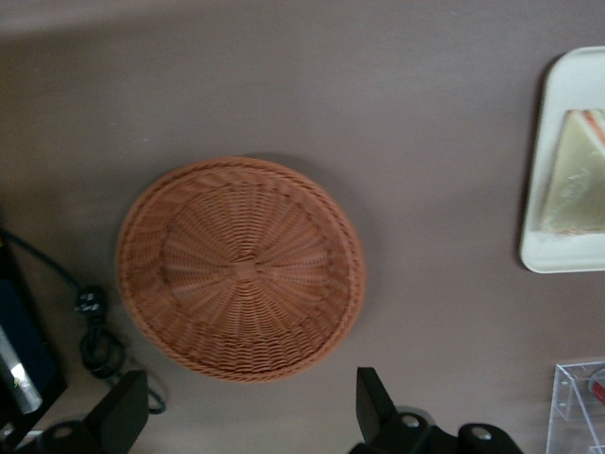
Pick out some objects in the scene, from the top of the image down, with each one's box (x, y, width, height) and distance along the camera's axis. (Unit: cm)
1. white rectangular tray: [521, 46, 84, 227], 40.6 cm
2. round wicker basket: [117, 158, 249, 224], 47.2 cm
3. clear acrylic box: [546, 361, 59, 93], 56.7 cm

